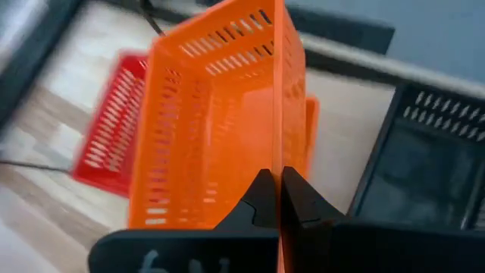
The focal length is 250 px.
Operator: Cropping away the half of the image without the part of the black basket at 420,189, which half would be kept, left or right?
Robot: Right
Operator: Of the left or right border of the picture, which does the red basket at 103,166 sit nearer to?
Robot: Left
